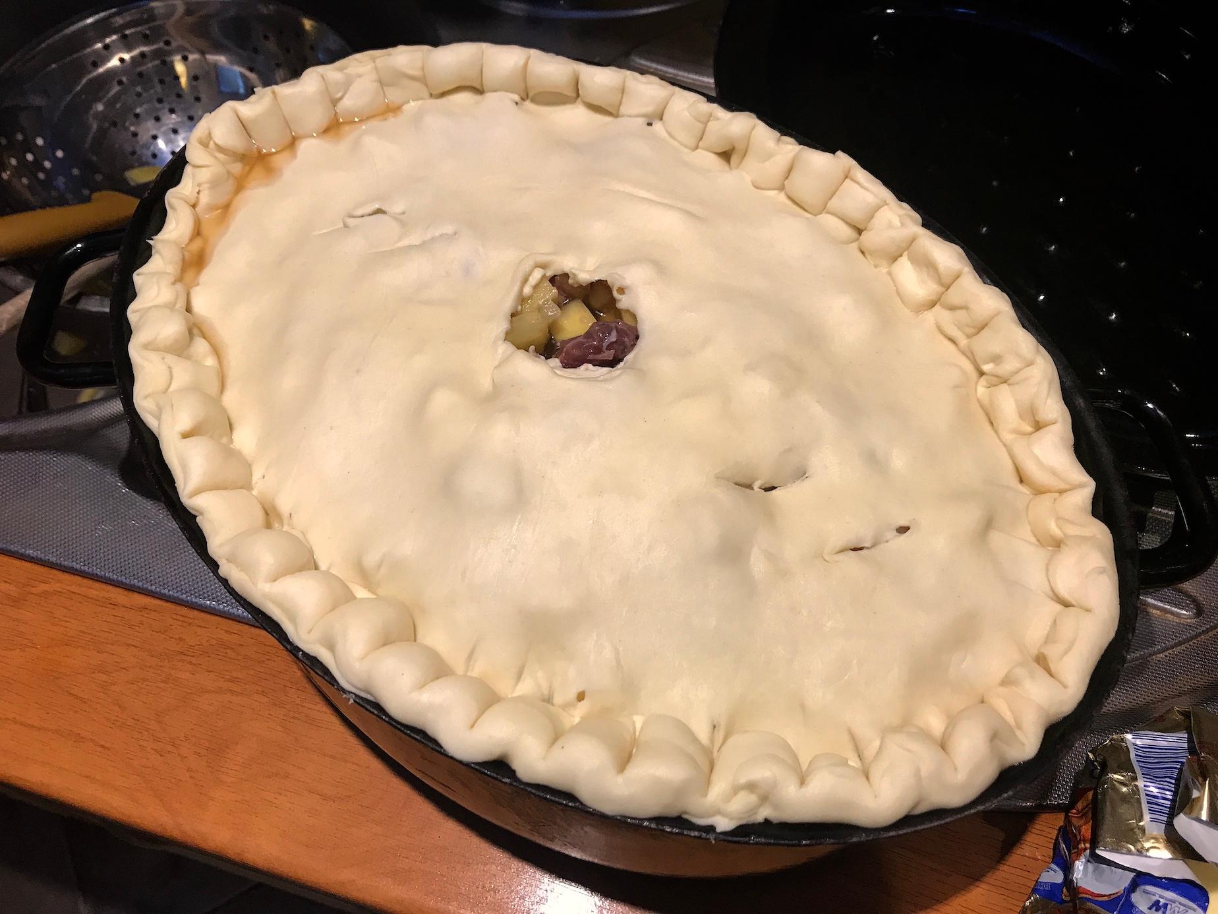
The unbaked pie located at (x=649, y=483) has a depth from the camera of 0.312 meters.
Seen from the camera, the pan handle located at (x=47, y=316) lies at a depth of 0.377 meters.
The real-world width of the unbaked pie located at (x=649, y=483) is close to 0.233 meters.
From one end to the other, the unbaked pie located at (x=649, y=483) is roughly 0.345 meters.
